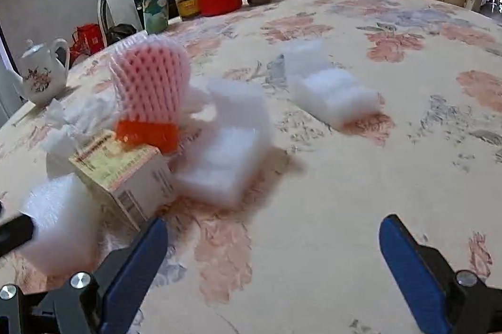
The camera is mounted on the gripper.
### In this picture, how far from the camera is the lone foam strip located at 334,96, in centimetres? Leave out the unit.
27

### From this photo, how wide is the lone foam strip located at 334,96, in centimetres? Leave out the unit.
6

